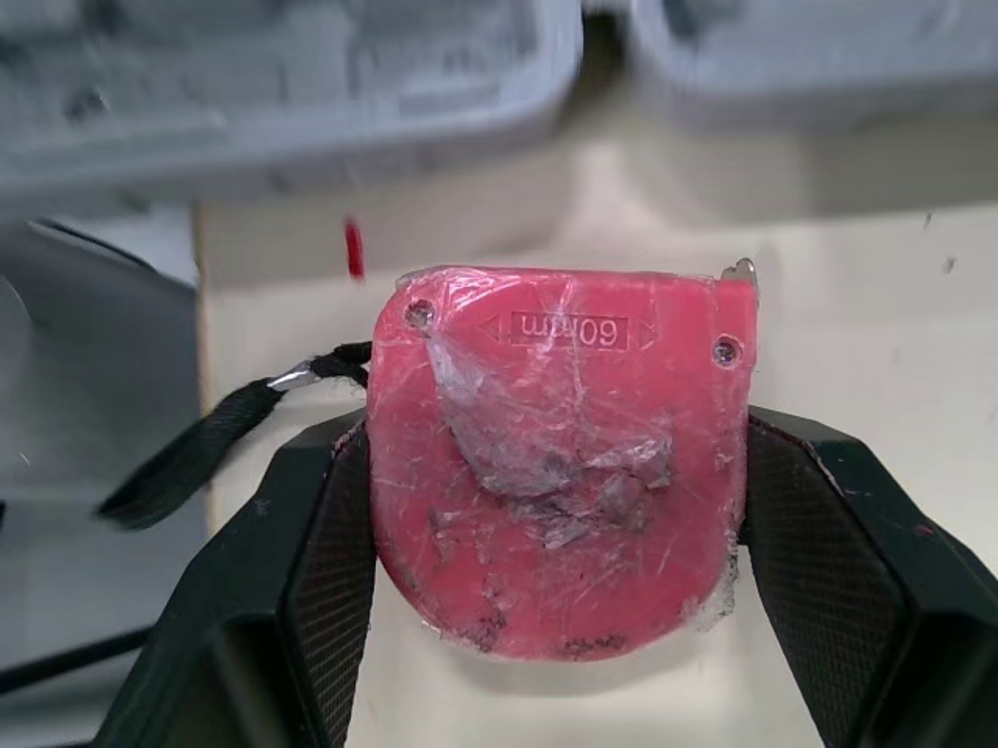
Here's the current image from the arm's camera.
the depth at the red tape measure?
(A) 85 mm
(B) 176 mm

(A) 85 mm

Can you estimate how wide the red tape measure actually is?
(A) 108 mm
(B) 54 mm

(B) 54 mm

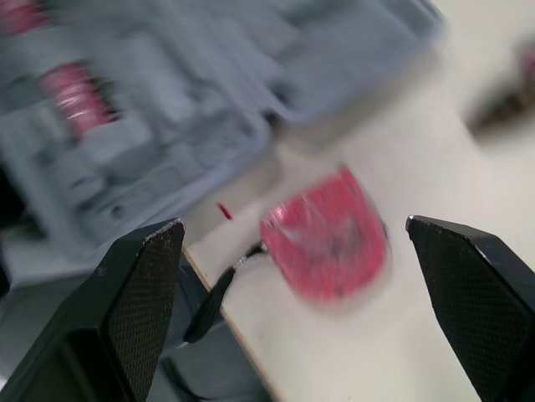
the depth at the tape measure?
(A) 334 mm
(B) 163 mm

(B) 163 mm

Can you estimate how wide the tape measure actually is?
(A) 106 mm
(B) 57 mm
(C) 31 mm
(D) 17 mm

(B) 57 mm

